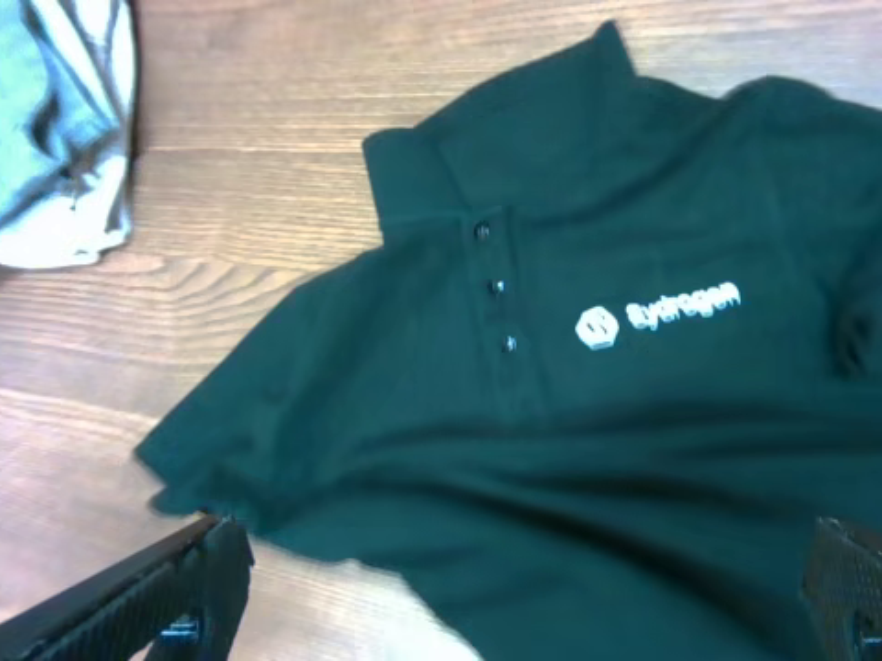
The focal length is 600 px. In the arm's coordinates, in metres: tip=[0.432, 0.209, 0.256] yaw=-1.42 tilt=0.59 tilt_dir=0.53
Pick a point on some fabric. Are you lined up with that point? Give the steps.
Fabric: at (554, 412)
Going straight down, the gripper lands at: (634, 441)
Offset right in the picture ≈ -0.047 m
Offset up in the picture ≈ 0.016 m
Picture right, in the arm's axes = (cos(yaw), sin(yaw)) = (cos(-1.42), sin(-1.42)) = (0.150, -0.989)
Picture up, in the arm's axes = (-sin(yaw), cos(yaw)) = (0.989, 0.150)
Move = offset right * picture right + offset up * picture up = -0.047 * (0.150, -0.989) + 0.016 * (0.989, 0.150) = (0.009, 0.049) m
Goal = tip + move = (0.432, 0.209) + (0.009, 0.049) = (0.441, 0.258) m
Distance to move = sqrt(0.009^2 + 0.049^2) = 0.050 m
Lined up (within 0.02 m)? 0.050 >= 0.02, so no
